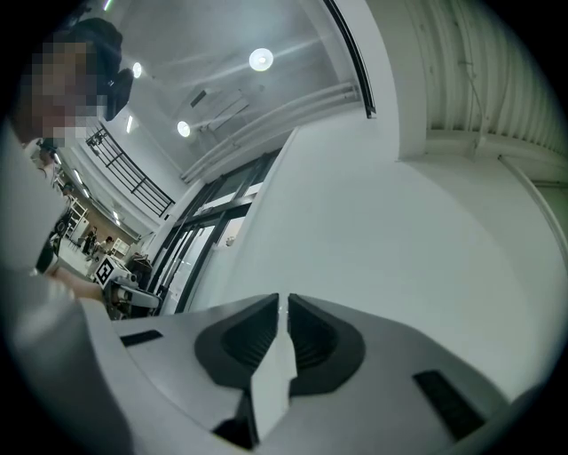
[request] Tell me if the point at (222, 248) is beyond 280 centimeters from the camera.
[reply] no
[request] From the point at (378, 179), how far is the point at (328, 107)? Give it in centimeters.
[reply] 263.0
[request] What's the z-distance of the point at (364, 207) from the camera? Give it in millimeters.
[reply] 644
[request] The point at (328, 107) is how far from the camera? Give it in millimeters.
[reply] 2161
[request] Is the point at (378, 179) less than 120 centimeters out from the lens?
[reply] yes
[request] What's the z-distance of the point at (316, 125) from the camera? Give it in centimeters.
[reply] 200.2
